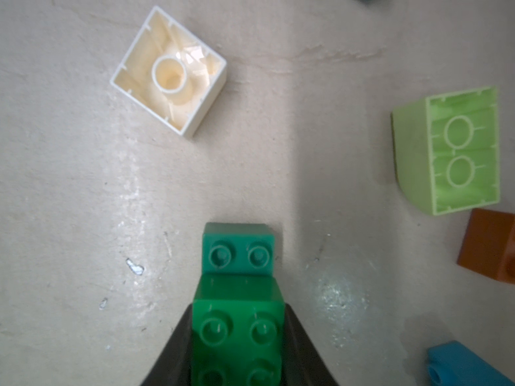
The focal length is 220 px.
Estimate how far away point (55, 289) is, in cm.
11.0
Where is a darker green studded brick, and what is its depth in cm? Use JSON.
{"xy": [238, 249], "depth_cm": 9.4}
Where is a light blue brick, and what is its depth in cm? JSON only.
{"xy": [468, 373], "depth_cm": 11.4}
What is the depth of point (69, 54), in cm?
10.0
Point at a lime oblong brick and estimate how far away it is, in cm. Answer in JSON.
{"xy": [451, 151], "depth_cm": 10.0}
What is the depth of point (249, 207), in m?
0.113
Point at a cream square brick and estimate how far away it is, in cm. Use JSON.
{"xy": [168, 73], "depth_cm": 8.9}
